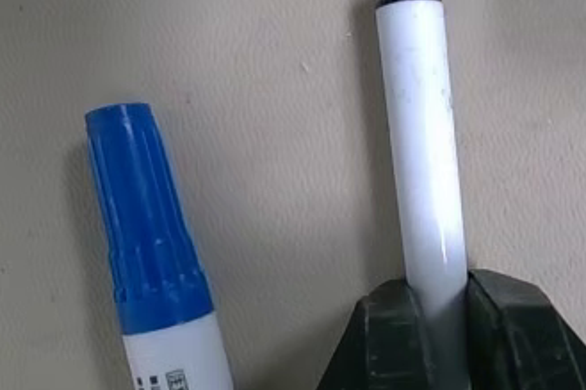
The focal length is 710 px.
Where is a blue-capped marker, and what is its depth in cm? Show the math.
Location: (164, 326)
Edge pixels: (129, 362), (222, 339)
Size in pixels = √((222 − 129)² + (362 − 339)²) = 96 px
Real size ≈ 1.3 cm
Distance = focal length × real size ÷ size in pixels = 710 × 1.3 ÷ 96 = 9.6 cm
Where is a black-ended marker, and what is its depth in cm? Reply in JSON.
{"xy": [423, 130], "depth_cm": 10.0}
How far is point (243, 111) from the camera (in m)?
0.107
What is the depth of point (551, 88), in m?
0.104
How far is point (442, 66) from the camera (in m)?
0.101
